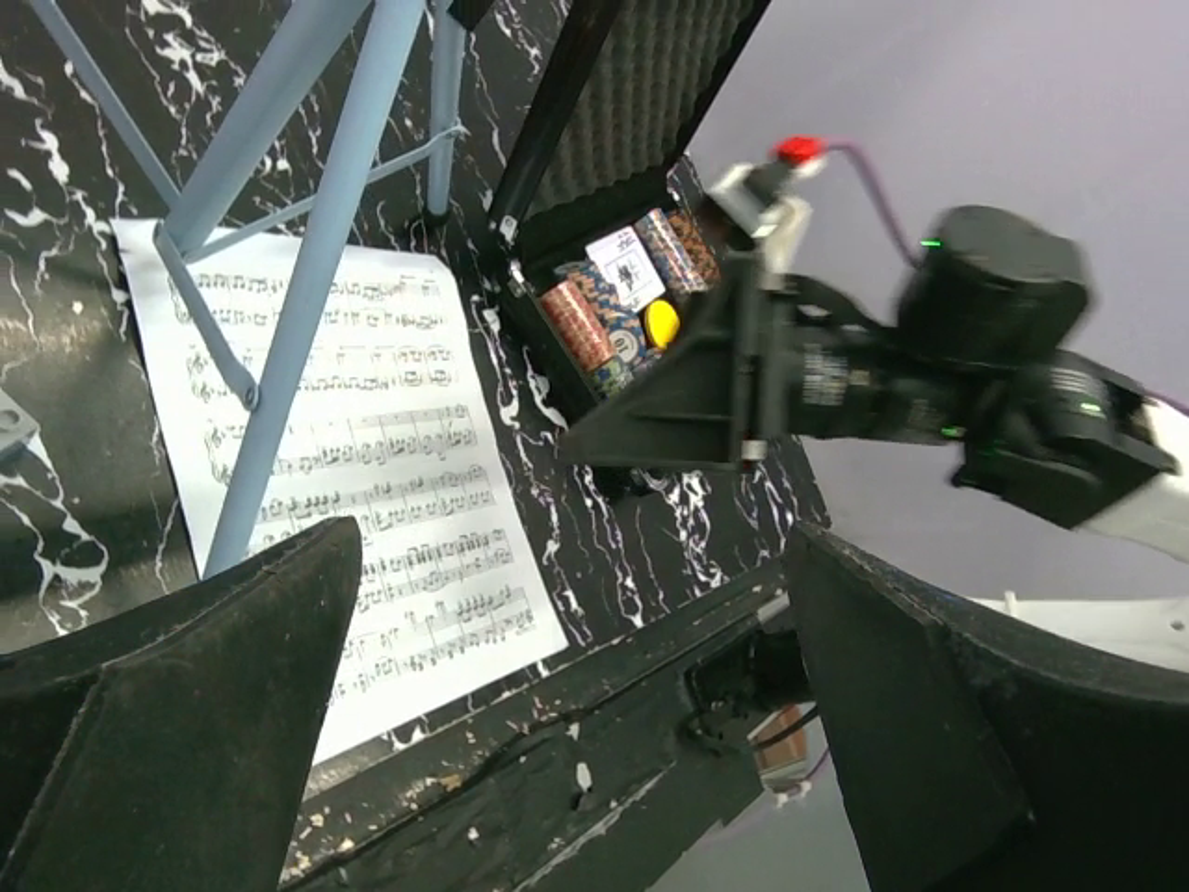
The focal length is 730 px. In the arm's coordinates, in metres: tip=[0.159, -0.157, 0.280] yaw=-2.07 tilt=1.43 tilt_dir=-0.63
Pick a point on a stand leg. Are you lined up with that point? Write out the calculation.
Stand leg: at (300, 298)
Going straight down, the gripper lands at: (151, 700)
Error right in the image ≈ -0.031 m (measured parallel to the ground, though from here the point appears right of the landing spot)
Error up in the image ≈ 0.107 m
Image right, in the arm's axes = (cos(yaw), sin(yaw)) = (cos(-2.07), sin(-2.07)) = (-0.479, -0.878)
Image up, in the arm's axes = (-sin(yaw), cos(yaw)) = (0.878, -0.479)
Move = error right × image right + error up × image up = -0.031 × (-0.479, -0.878) + 0.107 × (0.878, -0.479) = (0.109, -0.024) m
Target = tip + move = (0.159, -0.157) + (0.109, -0.024) = (0.268, -0.181) m
Distance to move = √(0.109² + (-0.024)²) = 0.112 m
Lined up (within 0.02 m)? 0.112 ≥ 0.02, so no
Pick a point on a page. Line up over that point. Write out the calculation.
Page: at (391, 437)
Going straight down, the gripper lands at: (151, 700)
Error right in the image ≈ 0.092 m
Error up in the image ≈ 0.168 m
Image right, in the arm's axes = (cos(yaw), sin(yaw)) = (cos(-2.07), sin(-2.07)) = (-0.479, -0.878)
Image up, in the arm's axes = (-sin(yaw), cos(yaw)) = (0.878, -0.479)
Move = error right × image right + error up × image up = 0.092 × (-0.479, -0.878) + 0.168 × (0.878, -0.479) = (0.103, -0.161) m
Target = tip + move = (0.159, -0.157) + (0.103, -0.161) = (0.262, -0.318) m
Distance to move = √(0.103² + (-0.161)²) = 0.191 m
Lined up before moving (within 0.02 m)? 0.191 ≥ 0.02, so no
